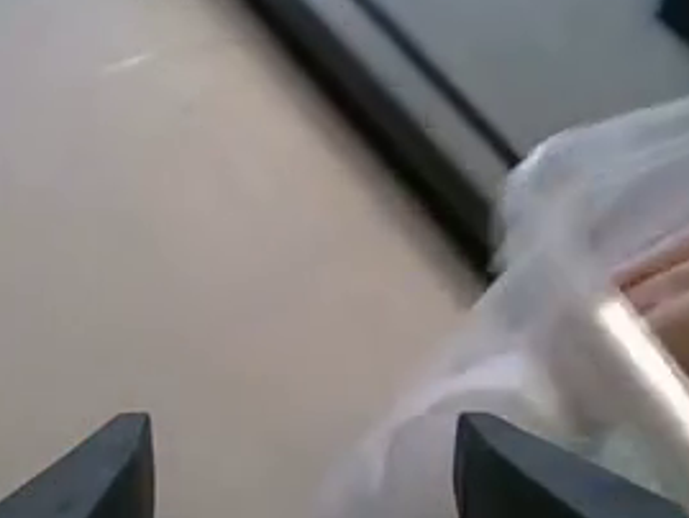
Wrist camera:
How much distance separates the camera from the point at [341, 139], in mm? Somewhere near 395 mm.
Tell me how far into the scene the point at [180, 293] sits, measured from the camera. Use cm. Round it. That's 31 cm.
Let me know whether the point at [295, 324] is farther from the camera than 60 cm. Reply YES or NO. NO
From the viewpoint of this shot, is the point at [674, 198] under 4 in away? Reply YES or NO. NO
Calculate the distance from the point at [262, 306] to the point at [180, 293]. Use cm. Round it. Roughly 3 cm.
